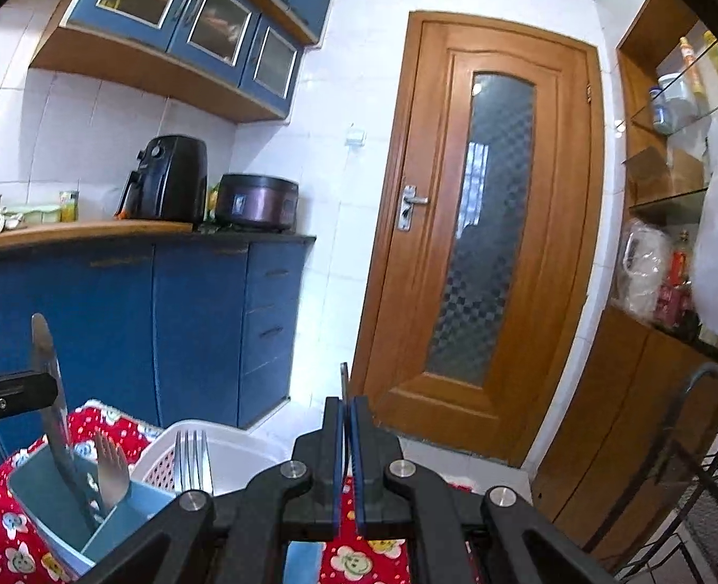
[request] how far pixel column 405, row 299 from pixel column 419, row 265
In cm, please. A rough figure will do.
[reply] 15
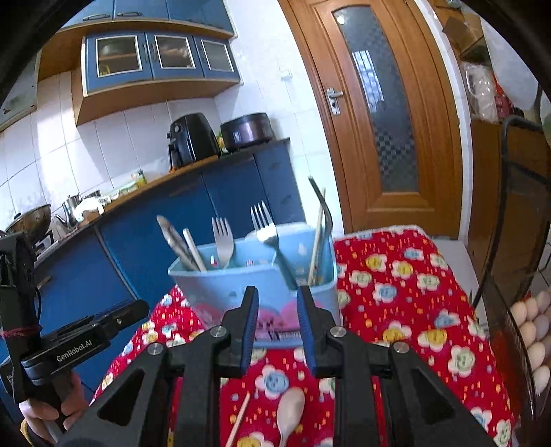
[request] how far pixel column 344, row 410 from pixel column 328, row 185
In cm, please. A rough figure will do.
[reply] 145
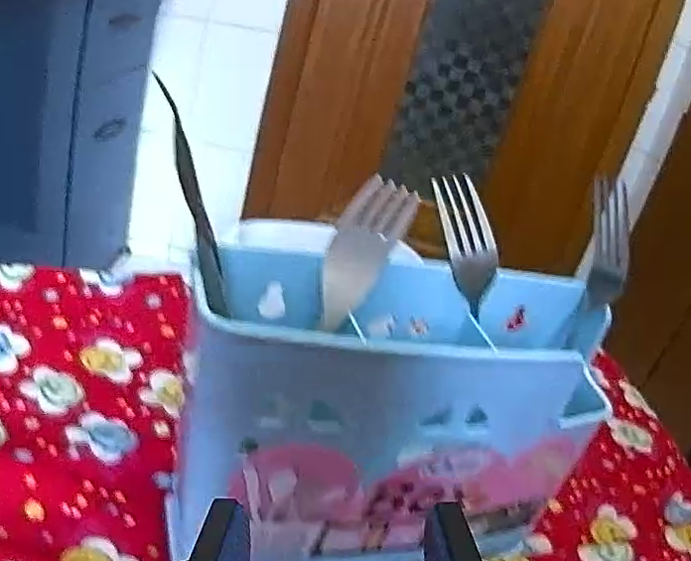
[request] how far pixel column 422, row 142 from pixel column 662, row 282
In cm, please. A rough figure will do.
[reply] 63
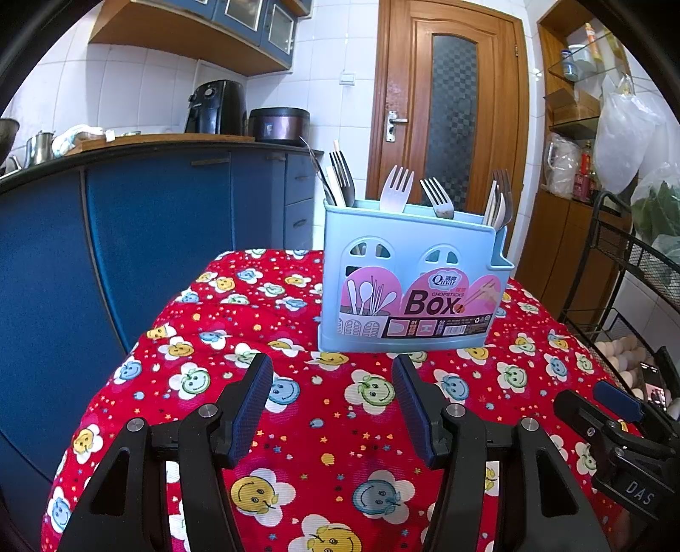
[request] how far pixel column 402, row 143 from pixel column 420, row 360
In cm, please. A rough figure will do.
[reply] 131
